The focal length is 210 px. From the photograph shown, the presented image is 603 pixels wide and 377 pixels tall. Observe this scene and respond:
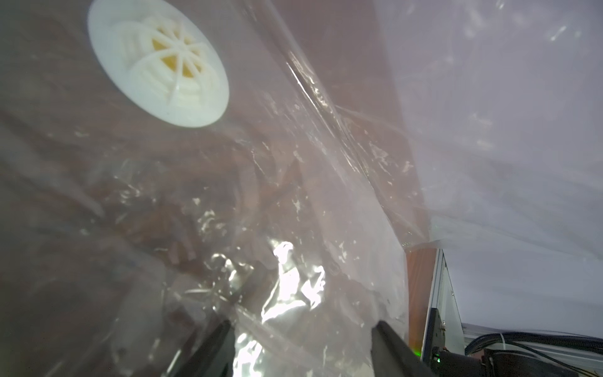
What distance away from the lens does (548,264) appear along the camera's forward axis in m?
0.393

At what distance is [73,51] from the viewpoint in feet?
0.220

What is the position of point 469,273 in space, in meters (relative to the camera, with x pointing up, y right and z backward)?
(-0.177, 0.401, -0.501)

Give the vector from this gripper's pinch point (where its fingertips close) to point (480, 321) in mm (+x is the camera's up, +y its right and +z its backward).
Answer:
(-297, 524, -517)

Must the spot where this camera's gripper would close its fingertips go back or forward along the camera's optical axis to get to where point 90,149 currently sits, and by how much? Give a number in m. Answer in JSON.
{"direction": "back", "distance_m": 0.026}

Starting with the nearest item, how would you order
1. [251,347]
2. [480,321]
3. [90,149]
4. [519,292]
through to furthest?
[90,149]
[251,347]
[519,292]
[480,321]

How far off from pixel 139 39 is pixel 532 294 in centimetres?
73.7

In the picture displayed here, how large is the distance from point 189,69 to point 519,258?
606mm

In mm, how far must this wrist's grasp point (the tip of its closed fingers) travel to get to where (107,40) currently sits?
121

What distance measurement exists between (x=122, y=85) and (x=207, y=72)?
0.035 m

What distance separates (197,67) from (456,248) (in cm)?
56.4

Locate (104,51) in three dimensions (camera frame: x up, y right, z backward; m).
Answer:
(0.045, -0.066, -0.071)

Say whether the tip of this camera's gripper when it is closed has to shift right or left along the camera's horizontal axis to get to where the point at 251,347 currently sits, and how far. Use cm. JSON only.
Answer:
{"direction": "left", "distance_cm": 2.8}

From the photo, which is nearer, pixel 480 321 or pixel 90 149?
pixel 90 149

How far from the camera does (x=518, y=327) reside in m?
0.560

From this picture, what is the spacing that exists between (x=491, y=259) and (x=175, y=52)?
611 mm

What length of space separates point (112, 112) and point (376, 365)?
13.3 cm

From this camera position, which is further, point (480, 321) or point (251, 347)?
point (480, 321)

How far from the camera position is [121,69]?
0.244ft

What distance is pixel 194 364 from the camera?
0.214 feet

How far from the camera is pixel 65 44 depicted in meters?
0.066

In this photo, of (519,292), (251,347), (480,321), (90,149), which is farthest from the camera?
(480,321)

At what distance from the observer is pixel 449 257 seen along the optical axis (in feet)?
1.608

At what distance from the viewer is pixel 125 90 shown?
0.076 metres

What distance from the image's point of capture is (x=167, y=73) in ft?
0.273

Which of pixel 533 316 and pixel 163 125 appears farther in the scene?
pixel 533 316

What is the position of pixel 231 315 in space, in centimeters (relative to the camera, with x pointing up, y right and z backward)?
(-6.1, -3.7, -11.3)
